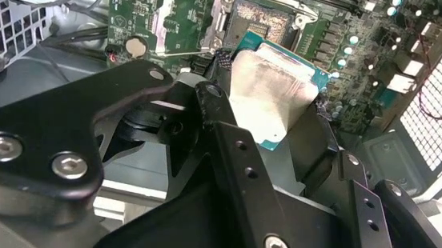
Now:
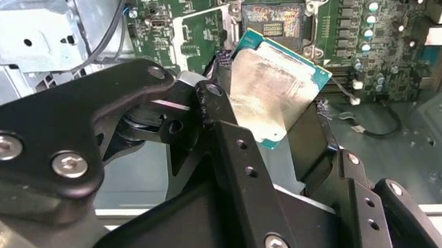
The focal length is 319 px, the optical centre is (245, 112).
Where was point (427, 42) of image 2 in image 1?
[389, 86]
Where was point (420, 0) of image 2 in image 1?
[394, 47]
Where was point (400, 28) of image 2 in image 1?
[370, 66]
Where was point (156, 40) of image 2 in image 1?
[137, 3]
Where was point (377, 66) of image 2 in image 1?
[339, 94]
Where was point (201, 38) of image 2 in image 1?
[184, 17]
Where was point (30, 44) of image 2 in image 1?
out of view
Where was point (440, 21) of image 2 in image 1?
[405, 70]
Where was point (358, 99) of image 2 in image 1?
hidden
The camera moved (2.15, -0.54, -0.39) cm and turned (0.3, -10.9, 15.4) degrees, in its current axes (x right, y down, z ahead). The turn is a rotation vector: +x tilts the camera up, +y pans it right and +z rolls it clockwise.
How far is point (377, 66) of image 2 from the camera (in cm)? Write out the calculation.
In image 1: (339, 94)
Lens distortion: small
Corrected for the turn = (339, 94) rotated by (-0.3, 10.9, -15.4) degrees = (400, 60)
Shift in x = 400 − 377 = 23 px
Pixels from centre = 400 − 245 = 155 px
Depth = (focal length × move right − pixels from centre × move ahead) / shift = (319 × 2.15 − 155 × (-0.39)) / 23 = (685.85 − (-60.45)) / 23 = 746.3 / 23 = 32.4 cm
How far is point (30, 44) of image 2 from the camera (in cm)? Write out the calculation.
In image 1: out of view, so can't triangulate
Estimated depth ≈ 23.7 cm
